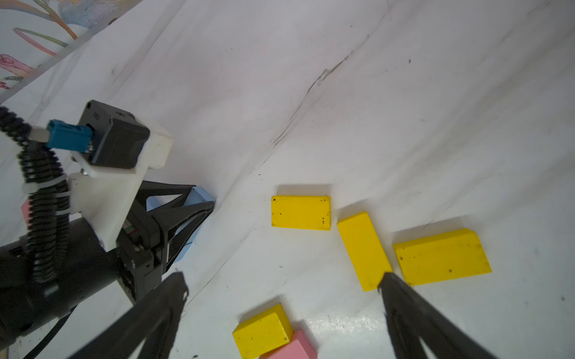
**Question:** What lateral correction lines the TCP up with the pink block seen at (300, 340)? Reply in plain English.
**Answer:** Estimate: 1.9cm to the right.

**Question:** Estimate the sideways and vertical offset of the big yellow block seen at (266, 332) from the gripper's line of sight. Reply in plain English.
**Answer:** Shift it 1.6cm to the left and 14.5cm down.

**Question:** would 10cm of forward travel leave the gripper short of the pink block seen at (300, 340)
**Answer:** nope

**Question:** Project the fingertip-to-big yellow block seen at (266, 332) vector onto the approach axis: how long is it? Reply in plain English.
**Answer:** Looks like 5.5cm.

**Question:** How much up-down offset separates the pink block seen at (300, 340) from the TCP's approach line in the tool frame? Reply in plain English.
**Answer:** The pink block seen at (300, 340) is 14.4cm down.

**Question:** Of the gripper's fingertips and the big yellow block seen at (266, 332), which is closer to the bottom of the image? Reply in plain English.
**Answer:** The big yellow block seen at (266, 332) is nearer the bottom of the image than the gripper's fingertips.

